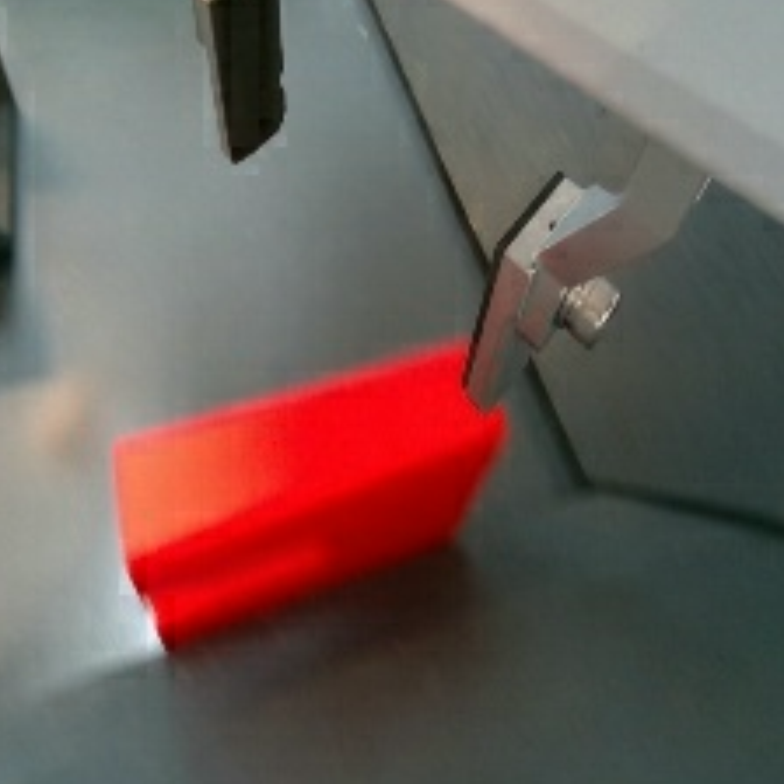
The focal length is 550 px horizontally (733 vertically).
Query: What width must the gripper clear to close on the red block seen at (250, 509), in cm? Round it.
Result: Best guess: 6 cm.
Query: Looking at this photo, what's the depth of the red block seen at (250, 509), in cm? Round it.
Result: Maybe 13 cm.
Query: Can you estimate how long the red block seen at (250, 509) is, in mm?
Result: Around 100 mm long.
